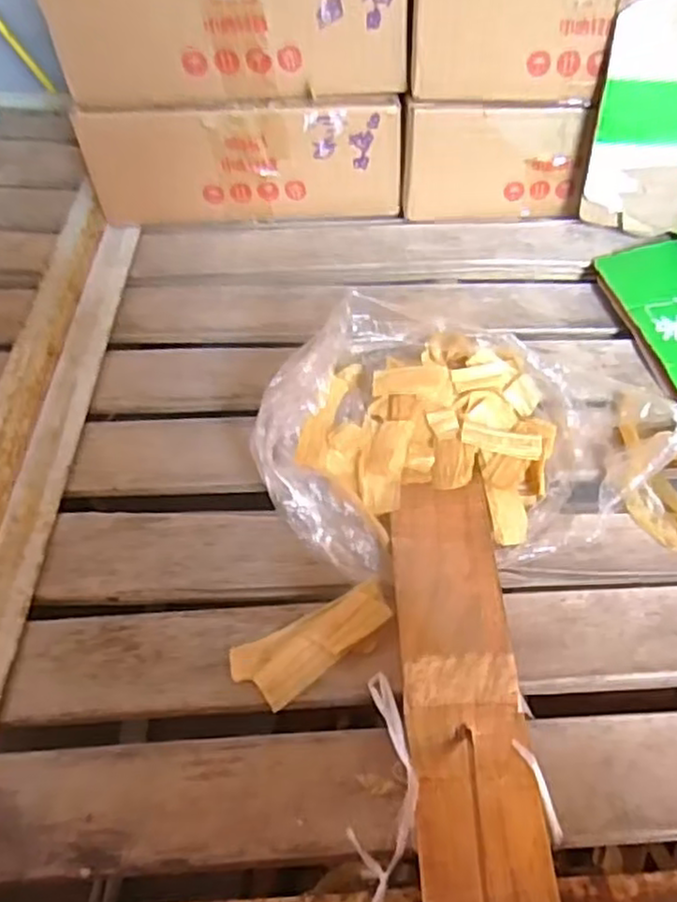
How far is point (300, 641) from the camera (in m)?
0.388
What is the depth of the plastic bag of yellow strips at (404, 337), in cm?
44.5
